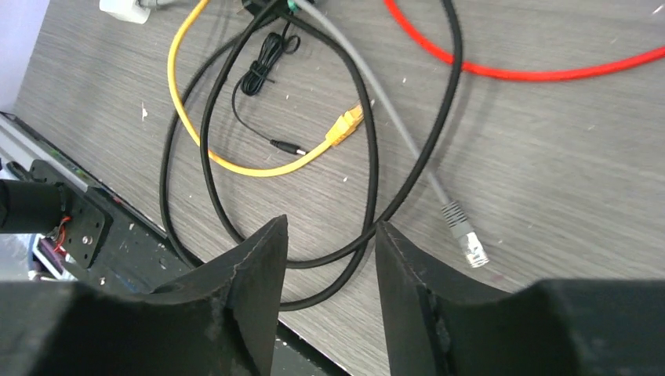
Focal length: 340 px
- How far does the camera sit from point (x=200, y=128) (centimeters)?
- 31.8 centimeters
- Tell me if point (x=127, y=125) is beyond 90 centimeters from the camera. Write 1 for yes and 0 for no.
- 0
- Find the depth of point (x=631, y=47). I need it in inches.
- 7.7 inches
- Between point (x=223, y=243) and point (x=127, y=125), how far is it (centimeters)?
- 21.0 centimeters
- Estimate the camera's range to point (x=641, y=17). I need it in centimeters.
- 19.5 centimeters
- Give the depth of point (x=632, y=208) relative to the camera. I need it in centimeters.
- 18.7 centimeters
